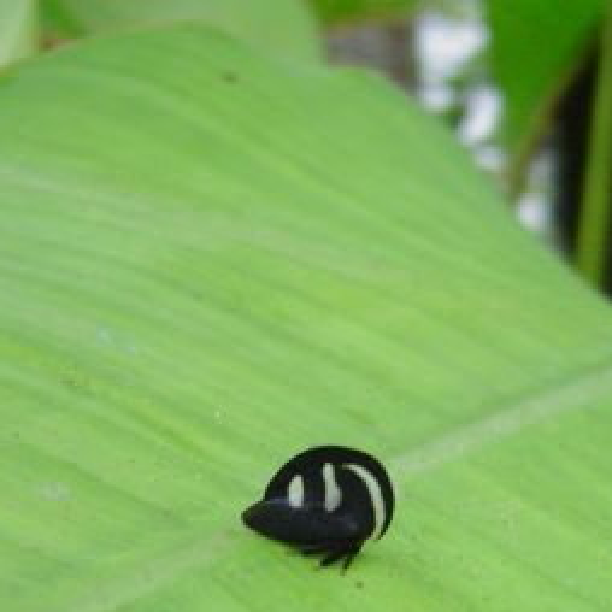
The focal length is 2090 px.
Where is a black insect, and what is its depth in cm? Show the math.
Position in the image: (326, 504)
Endpoints: (242, 516), (393, 492)
Size in the image = sqrt((393 - 242)^2 + (516 - 492)^2) = 153 px
Real size ≈ 1.0 cm
Depth = focal length * real size / size in the image = 2090 * 1.0 / 153 = 13.7 cm
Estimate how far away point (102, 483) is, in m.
0.140
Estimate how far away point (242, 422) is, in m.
0.154
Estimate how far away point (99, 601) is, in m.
0.130
